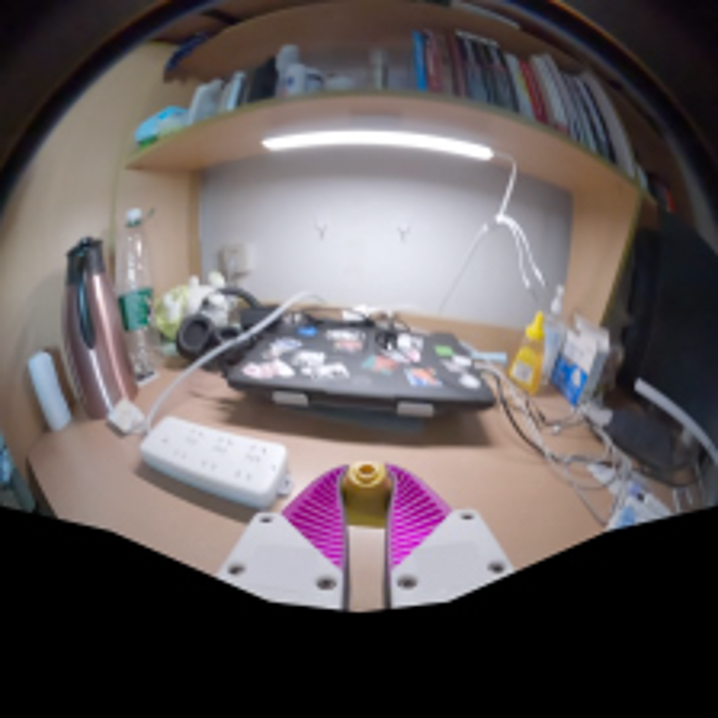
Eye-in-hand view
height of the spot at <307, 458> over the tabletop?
It's 0.000 m up.
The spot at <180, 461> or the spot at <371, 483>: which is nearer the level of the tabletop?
It's the spot at <180, 461>.
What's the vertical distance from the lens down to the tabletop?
It's 0.240 m up.
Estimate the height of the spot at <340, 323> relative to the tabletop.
Its height is 0.063 m.
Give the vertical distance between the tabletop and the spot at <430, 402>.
Its height is 0.053 m.
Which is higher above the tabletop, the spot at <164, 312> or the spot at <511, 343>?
It's the spot at <164, 312>.
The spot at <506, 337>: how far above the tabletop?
Its height is 0.053 m.
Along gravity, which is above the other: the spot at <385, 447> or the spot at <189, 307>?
The spot at <189, 307> is higher.
